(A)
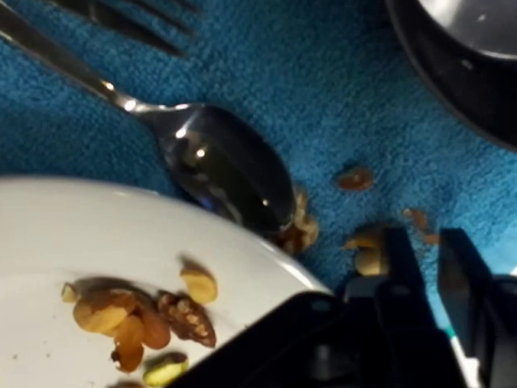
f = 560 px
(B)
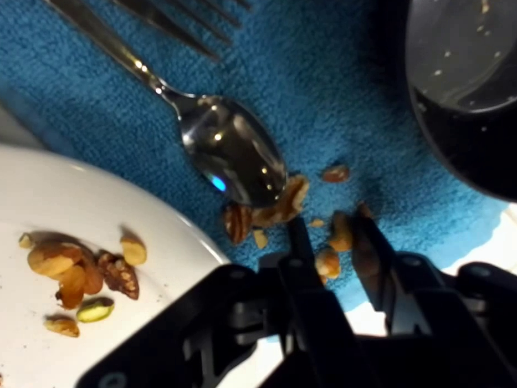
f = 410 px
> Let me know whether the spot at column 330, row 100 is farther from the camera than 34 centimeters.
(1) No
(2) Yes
(1)
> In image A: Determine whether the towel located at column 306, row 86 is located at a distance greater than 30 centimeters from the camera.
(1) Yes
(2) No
(2)
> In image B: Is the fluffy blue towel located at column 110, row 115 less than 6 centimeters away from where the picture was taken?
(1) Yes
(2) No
(2)
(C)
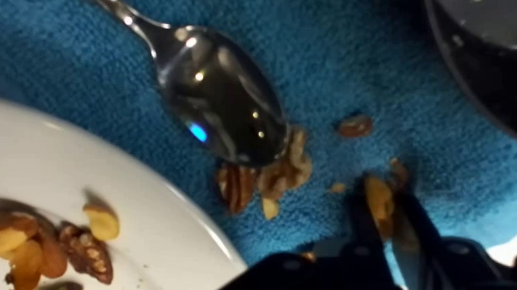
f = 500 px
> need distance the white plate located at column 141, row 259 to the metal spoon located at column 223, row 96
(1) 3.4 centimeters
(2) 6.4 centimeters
(2)
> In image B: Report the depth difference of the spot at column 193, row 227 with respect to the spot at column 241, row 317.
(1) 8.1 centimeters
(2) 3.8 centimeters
(2)
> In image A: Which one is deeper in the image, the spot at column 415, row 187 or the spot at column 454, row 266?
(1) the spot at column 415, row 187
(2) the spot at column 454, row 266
(1)
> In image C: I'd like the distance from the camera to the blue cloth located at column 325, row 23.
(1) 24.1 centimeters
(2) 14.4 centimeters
(2)
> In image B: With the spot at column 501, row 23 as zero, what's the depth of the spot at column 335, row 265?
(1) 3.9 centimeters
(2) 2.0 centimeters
(1)
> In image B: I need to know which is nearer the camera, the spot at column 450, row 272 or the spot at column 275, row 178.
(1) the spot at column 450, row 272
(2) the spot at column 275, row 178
(2)
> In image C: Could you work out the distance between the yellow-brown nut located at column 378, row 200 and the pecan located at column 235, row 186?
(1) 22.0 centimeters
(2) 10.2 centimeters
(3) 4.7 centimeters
(3)
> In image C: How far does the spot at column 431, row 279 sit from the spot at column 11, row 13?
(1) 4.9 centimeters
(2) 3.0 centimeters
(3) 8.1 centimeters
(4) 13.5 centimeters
(4)
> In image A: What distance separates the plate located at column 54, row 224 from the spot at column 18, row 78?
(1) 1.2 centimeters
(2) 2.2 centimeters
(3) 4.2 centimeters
(3)
